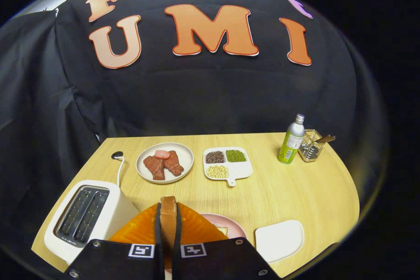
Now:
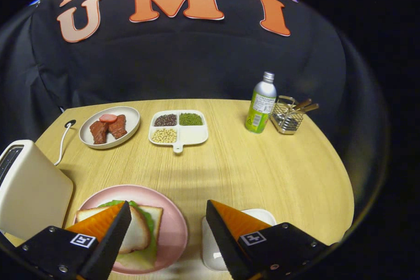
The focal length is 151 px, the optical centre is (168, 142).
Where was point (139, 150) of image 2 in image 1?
[197, 184]
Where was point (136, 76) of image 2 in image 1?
[177, 110]
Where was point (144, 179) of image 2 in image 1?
[207, 208]
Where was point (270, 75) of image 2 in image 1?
[301, 117]
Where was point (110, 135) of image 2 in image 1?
[166, 170]
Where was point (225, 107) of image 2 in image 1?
[259, 141]
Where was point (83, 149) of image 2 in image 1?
[141, 183]
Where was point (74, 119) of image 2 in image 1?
[120, 151]
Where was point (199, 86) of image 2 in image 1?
[235, 120]
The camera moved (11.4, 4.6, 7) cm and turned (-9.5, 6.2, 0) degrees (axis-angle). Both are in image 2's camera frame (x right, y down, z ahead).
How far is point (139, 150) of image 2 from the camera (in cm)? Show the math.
Match in image 1: (197, 184)
Lens distortion: too large to triangulate
Estimated depth ≈ 38.1 cm
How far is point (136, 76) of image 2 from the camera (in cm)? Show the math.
Match in image 1: (177, 110)
Lens distortion: too large to triangulate
Estimated depth ≈ 62.1 cm
